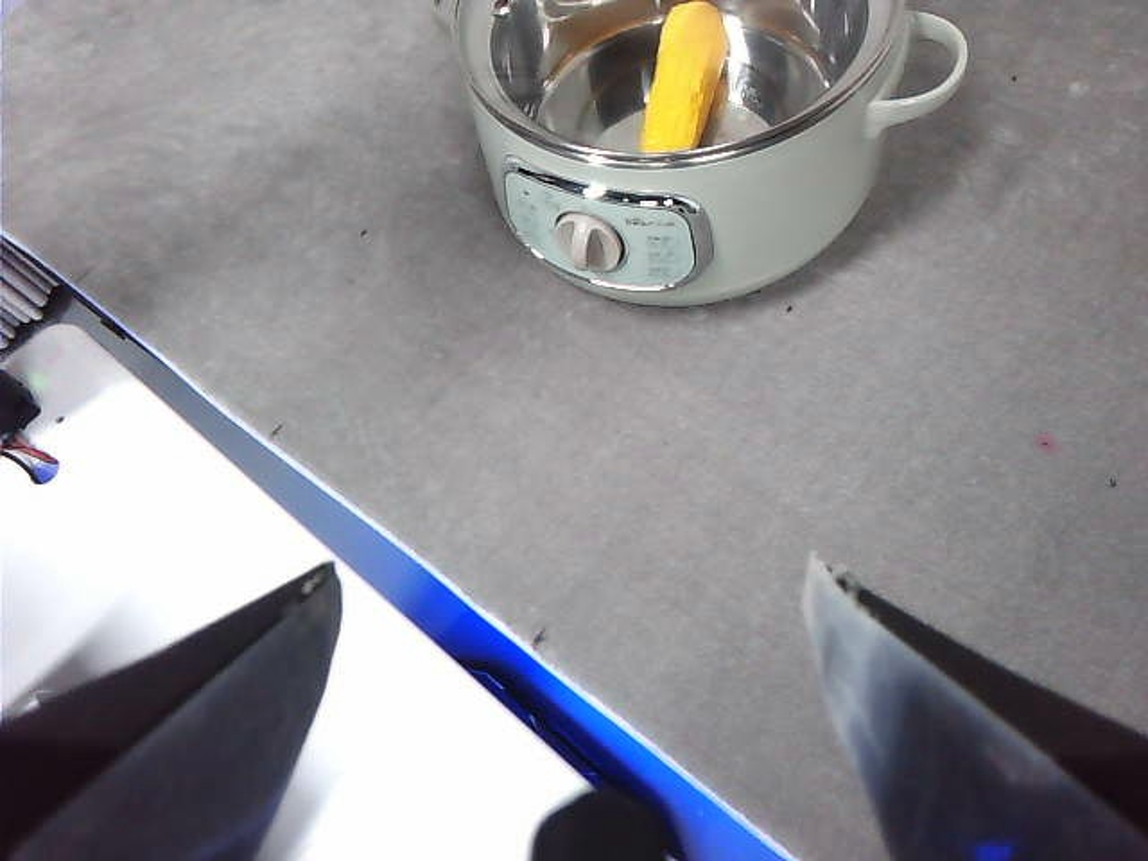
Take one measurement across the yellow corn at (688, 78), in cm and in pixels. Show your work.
Real size ≈ 4.0 cm
Opposite edges: (655, 72), (719, 84)
Size in the image = √((719 - 655)² + (84 - 72)²) = 65 px
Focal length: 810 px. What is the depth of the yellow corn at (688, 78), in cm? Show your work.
Depth = focal length × real size / size in the image = 810 × 4.0 / 65 = 49.8 cm
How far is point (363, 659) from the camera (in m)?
0.435
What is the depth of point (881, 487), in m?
0.440
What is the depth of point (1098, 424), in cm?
43.8
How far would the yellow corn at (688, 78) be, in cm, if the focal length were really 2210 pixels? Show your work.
Depth = focal length × real size / size in the image = 2210 × 4.0 / 65 = 136.0 cm
